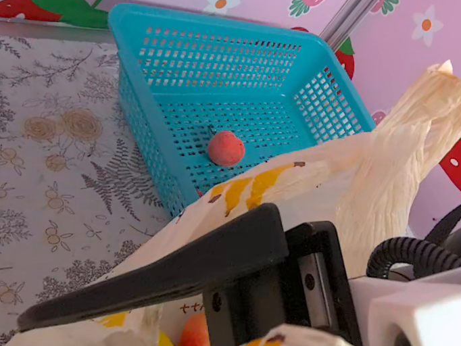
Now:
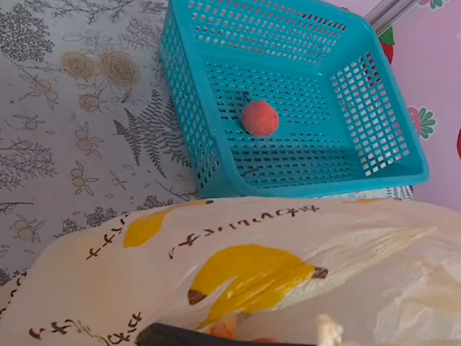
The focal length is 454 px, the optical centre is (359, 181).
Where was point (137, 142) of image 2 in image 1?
[107, 192]
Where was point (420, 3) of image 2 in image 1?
[372, 11]
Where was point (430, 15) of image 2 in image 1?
[383, 21]
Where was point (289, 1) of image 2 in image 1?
[239, 32]
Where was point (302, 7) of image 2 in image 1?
[253, 35]
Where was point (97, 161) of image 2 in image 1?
[69, 216]
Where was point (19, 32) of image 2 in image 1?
out of view
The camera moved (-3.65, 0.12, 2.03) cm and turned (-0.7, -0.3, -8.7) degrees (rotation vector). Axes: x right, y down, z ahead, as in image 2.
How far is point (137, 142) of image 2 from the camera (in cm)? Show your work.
Same point in image 1: (107, 192)
Lens distortion: small
Without the rotation = (107, 192) rotated by (0.7, 0.3, 8.7) degrees = (112, 148)
Disparity in x = 112 - 137 = -25 px
Pixels from centre = 112 - 359 = -247 px
Depth = (focal length * move right - pixels from centre * move ahead) / disparity = (454 * (-3.65) - (-247) * 2.03) / (-25) = (-1657.1 - (-501.41)) / (-25) = -1155.69 / (-25) = 46.2 cm
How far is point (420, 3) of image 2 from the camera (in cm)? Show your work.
Same point in image 1: (372, 11)
Lens distortion: small, but non-square pixels can throw off triangulation
Depth ≈ 85.6 cm
